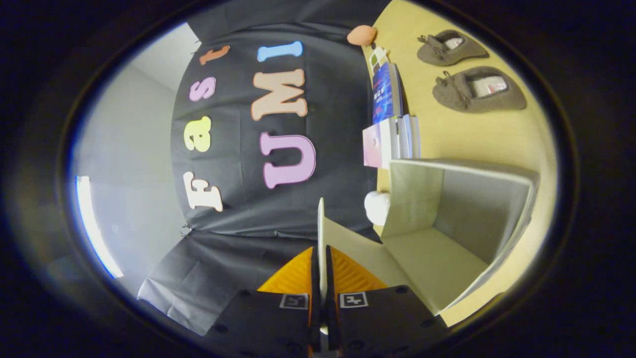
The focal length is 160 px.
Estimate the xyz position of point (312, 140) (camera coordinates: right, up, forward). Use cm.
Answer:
(-3.2, 22.9, 82.2)

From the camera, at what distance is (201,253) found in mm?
675

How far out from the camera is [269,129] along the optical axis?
794 mm

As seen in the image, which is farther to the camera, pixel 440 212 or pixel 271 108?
pixel 271 108

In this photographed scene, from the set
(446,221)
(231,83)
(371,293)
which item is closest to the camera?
(371,293)

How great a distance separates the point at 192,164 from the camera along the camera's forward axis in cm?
79.8

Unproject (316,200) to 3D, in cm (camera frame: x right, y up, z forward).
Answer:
(-1.1, -13.7, 89.5)

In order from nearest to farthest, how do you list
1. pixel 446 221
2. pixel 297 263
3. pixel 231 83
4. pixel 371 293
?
pixel 371 293 → pixel 297 263 → pixel 446 221 → pixel 231 83

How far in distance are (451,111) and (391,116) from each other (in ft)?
0.657

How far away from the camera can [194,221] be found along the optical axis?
883 mm

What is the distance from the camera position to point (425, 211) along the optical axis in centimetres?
29.3

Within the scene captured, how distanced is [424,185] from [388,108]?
0.321 m

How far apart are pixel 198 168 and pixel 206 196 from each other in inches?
7.97

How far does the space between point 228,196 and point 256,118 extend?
20.85 inches

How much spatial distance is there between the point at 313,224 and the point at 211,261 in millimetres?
650

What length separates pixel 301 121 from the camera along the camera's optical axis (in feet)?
2.613

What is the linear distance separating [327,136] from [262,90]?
1.571ft

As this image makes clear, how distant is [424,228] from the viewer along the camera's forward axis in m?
0.306

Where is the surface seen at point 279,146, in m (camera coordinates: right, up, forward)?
(-0.199, 0.195, 0.818)

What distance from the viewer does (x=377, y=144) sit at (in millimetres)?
523

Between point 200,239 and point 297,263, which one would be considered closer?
point 297,263

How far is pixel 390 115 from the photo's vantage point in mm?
430

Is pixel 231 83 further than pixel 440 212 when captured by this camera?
Yes
